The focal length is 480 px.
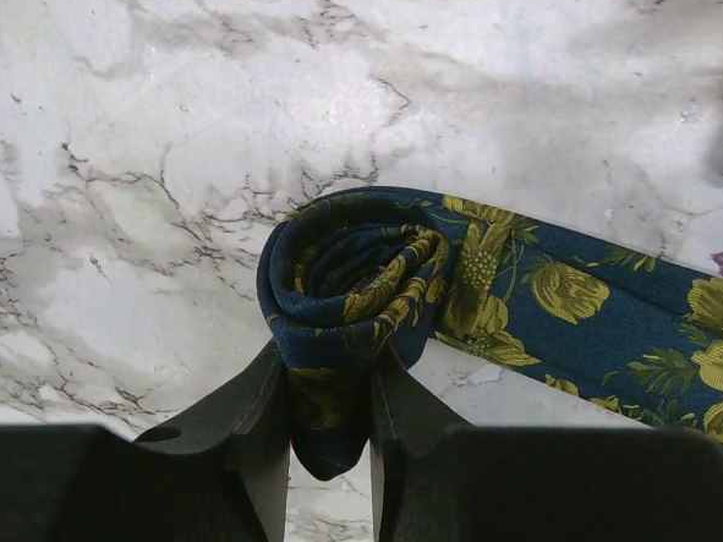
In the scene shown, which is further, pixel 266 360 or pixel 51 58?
pixel 51 58

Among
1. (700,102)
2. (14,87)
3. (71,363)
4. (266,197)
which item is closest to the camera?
(700,102)

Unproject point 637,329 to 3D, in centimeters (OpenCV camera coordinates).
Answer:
(8.9, 1.9, 15.5)

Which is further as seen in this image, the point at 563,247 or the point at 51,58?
the point at 51,58

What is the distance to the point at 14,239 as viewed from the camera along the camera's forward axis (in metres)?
0.236

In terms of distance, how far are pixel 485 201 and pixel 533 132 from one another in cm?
2.8

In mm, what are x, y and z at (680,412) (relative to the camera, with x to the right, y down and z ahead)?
(103, 46, 154)

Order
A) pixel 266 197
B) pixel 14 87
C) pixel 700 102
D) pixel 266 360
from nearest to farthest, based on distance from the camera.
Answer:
pixel 266 360
pixel 700 102
pixel 266 197
pixel 14 87

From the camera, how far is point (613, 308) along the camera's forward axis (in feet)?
0.514

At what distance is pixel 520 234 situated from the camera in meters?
0.164

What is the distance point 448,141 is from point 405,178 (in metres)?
0.020

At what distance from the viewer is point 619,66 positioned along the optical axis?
0.154 meters

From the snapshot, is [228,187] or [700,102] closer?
[700,102]

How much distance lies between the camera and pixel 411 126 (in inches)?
6.87

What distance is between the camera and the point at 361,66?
0.574ft

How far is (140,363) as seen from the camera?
9.06 inches

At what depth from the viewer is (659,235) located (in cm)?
16.0

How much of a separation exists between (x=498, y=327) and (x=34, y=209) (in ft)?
0.725

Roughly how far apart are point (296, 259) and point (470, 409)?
0.098 meters

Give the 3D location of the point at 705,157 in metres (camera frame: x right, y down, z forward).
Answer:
(0.108, -0.036, 0.152)

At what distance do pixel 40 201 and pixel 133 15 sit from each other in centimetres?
9.9

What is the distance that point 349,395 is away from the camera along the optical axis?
11.7 centimetres

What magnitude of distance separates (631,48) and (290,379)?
5.70 inches
